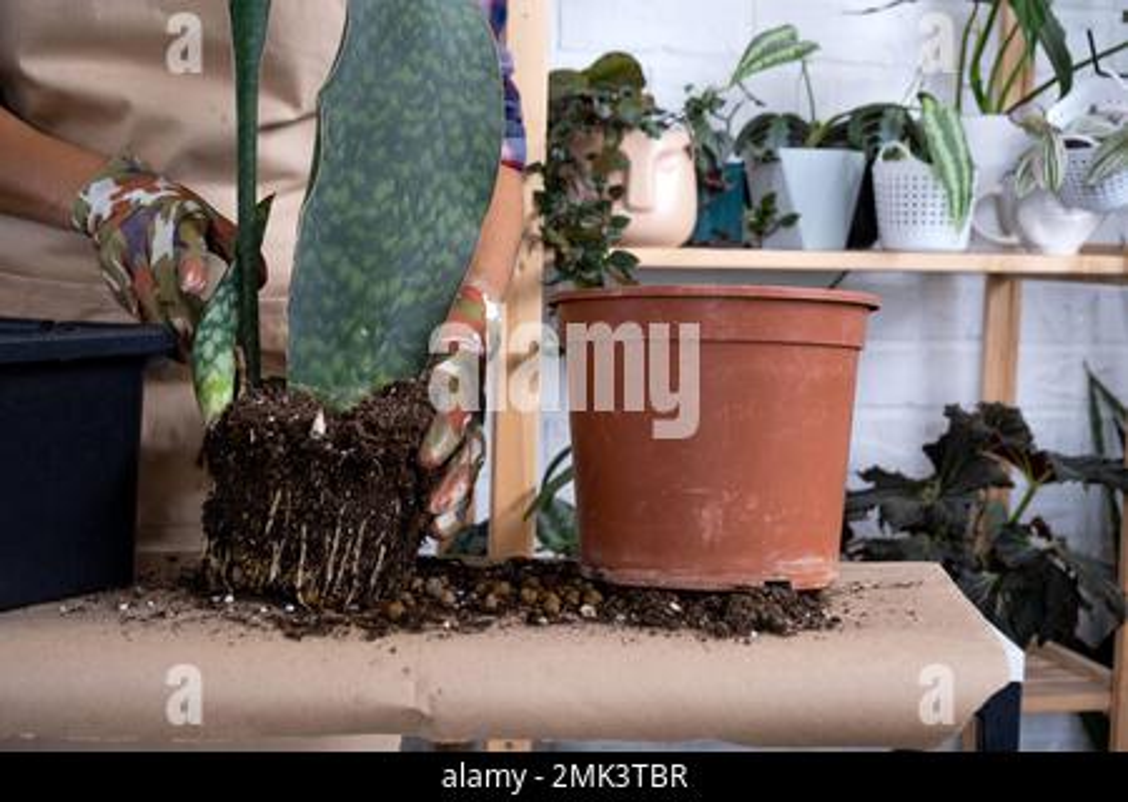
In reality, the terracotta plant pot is 0.22 m wide.
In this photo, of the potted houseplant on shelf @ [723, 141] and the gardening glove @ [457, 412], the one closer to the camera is the gardening glove.
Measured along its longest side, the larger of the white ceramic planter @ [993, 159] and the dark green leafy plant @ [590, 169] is the dark green leafy plant.
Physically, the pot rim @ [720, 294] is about 0.24 m in length.
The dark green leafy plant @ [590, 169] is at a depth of 2.27 m.
